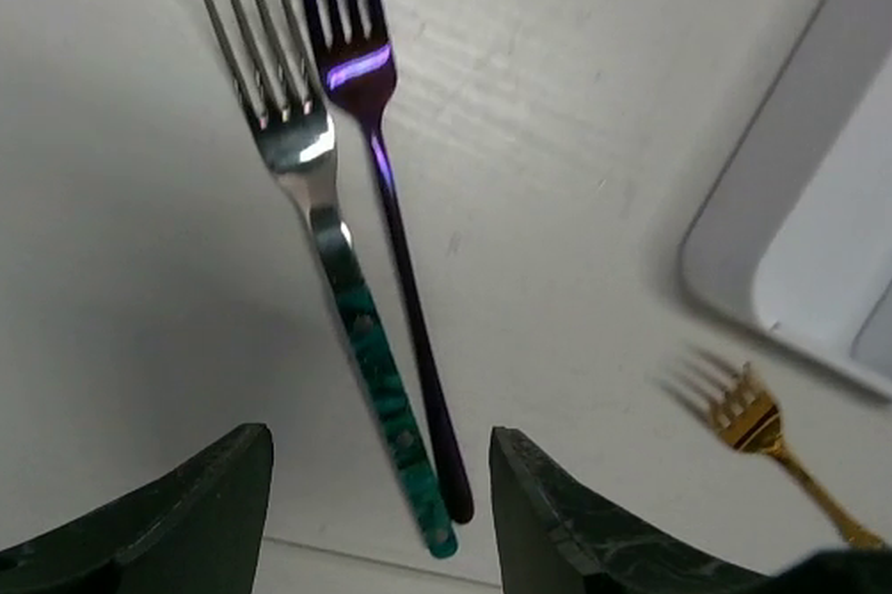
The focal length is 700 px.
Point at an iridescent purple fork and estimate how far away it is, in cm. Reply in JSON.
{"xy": [354, 59], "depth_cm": 21.4}
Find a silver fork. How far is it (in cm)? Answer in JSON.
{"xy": [295, 136], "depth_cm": 22.1}
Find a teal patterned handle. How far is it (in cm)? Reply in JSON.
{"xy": [358, 313], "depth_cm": 23.9}
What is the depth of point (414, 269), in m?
0.24
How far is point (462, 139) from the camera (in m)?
0.23
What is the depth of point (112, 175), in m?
0.22
